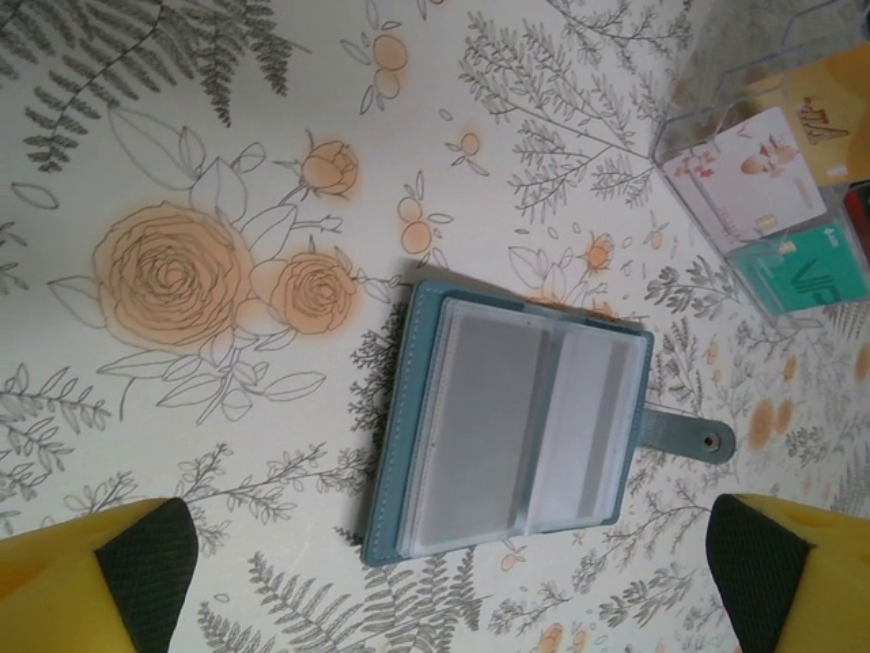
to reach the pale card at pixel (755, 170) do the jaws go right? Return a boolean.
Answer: True
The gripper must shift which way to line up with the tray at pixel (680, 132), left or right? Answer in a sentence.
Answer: Horizontally, the tray at pixel (680, 132) is offset from the gripper to the right.
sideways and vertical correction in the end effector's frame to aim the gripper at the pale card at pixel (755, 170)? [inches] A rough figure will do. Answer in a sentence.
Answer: It's 6 inches right and 1 inch up in the gripper's frame.
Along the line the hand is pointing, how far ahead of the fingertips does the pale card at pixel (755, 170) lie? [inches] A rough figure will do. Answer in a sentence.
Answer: The approach-axis offset between the TCP and the pale card at pixel (755, 170) is 8 inches.
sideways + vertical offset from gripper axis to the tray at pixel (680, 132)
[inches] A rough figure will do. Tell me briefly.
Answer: You'd move 5 inches right and 2 inches up.
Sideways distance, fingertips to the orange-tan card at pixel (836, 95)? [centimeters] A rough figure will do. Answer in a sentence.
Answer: To line the gripper up with the orange-tan card at pixel (836, 95), it needs to move 18 centimeters right.
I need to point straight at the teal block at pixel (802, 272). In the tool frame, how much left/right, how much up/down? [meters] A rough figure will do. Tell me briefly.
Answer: Move the gripper 0.22 meters right and 0.04 meters down.
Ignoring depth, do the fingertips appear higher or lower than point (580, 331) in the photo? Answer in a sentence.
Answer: The fingertips are lower in the photo.
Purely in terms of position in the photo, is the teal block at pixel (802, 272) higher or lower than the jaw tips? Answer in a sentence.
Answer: In the photo, the teal block at pixel (802, 272) appears higher than the jaw tips.
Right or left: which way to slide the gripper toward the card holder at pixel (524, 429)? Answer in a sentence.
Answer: The card holder at pixel (524, 429) lies to the gripper's right.
